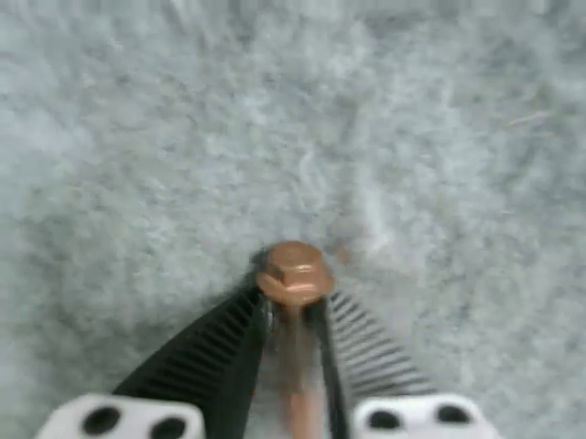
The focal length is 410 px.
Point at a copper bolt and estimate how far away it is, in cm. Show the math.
Pixel: (295, 273)
Opposite edges: (268, 259), (326, 293)
Apparent span = sqrt((326 - 268)^2 + (293 - 259)^2) = 67 px
Real span: about 1.9 cm
Distance from the camera = focal length * real span / apparent span = 410 * 1.9 / 67 = 11.6 cm
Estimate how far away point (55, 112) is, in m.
0.105
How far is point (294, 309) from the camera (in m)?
0.115
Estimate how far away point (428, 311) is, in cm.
12.9
